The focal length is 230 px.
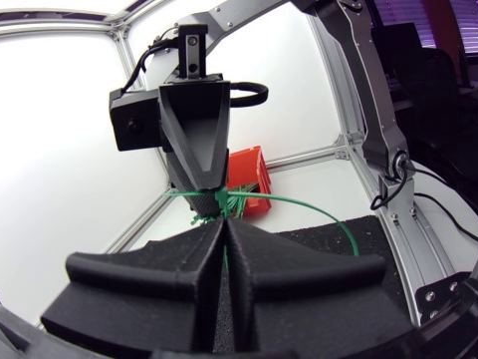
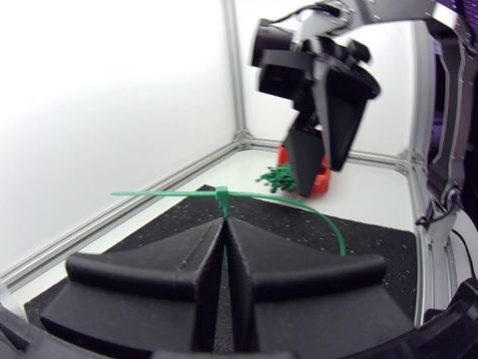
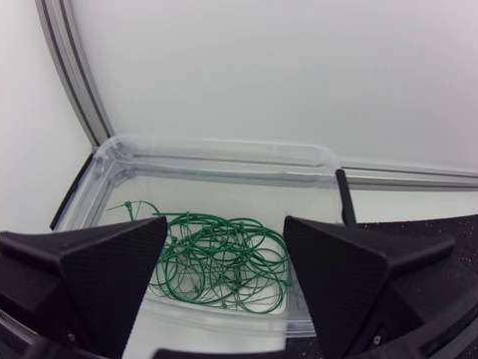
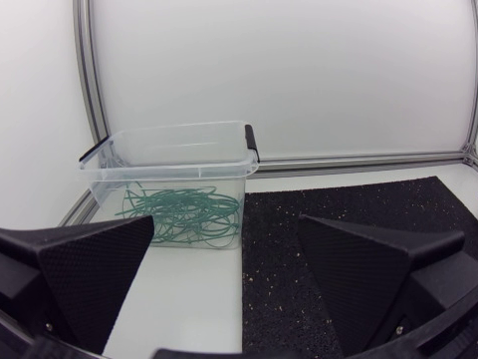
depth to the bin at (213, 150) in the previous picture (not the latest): 26.1 centimetres
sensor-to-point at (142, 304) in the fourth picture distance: 28.0 centimetres
